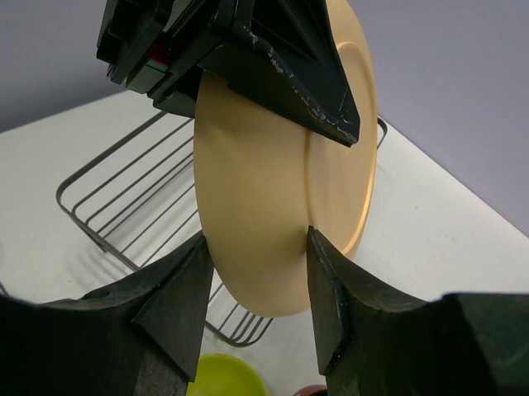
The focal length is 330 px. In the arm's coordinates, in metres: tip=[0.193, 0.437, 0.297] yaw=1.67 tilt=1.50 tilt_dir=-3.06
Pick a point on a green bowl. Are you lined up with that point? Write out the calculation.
Green bowl: pixel (223, 375)
Going straight down, the gripper lands at: (259, 236)
Gap right in the picture ≈ 0.009 m, after correcting for the viewing angle (in raw pixels, the point is left of the landing spot)
Gap up in the picture ≈ -0.029 m
Picture right, in the arm's axes = (cos(yaw), sin(yaw)) = (cos(1.67), sin(1.67)) = (-0.099, 0.995)
Picture up, in the arm's axes = (-sin(yaw), cos(yaw)) = (-0.995, -0.099)
Move = gap right * picture right + gap up * picture up = 0.009 * (-0.099, 0.995) + (-0.029) * (-0.995, -0.099) = (0.028, 0.012) m
New position = tip + move = (0.193, 0.437) + (0.028, 0.012) = (0.221, 0.449) m
Length of the move = sqrt(0.028^2 + 0.012^2) = 0.030 m
Lined up (within 0.02 m)? 0.030 >= 0.02, so no
